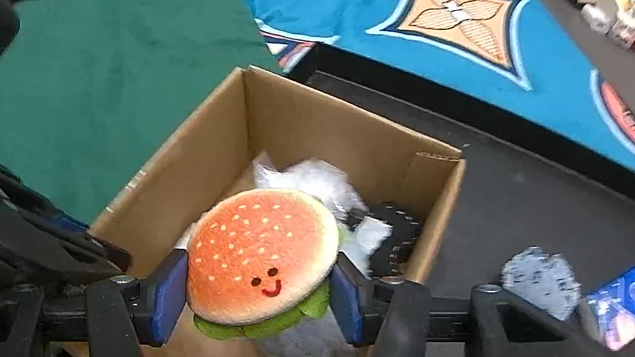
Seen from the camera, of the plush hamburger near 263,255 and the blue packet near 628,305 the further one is the blue packet.
